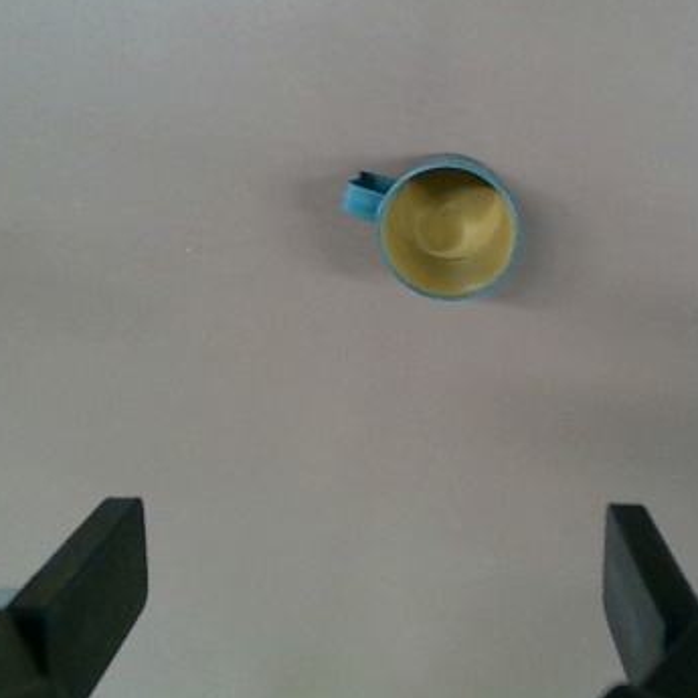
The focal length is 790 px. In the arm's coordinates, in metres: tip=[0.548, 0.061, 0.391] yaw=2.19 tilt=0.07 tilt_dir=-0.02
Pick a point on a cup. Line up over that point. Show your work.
Cup: pixel (444, 217)
Going straight down, the gripper lands at: (435, 225)
Gap right in the picture ≈ 0.006 m
Gap up in the picture ≈ 0.005 m
Picture right, in the arm's axes = (cos(yaw), sin(yaw)) = (cos(2.19), sin(2.19)) = (-0.580, 0.814)
Picture up, in the arm's axes = (-sin(yaw), cos(yaw)) = (-0.814, -0.580)
Move = gap right * picture right + gap up * picture up = 0.006 * (-0.580, 0.814) + 0.005 * (-0.814, -0.580) = (-0.008, 0.002) m
Goal = tip + move = (0.548, 0.061) + (-0.008, 0.002) = (0.540, 0.063) m
Distance to move = sqrt((-0.008)^2 + 0.002^2) = 0.008 m
Lined up before moving (within 0.02 m)? 0.008 < 0.02, so yes
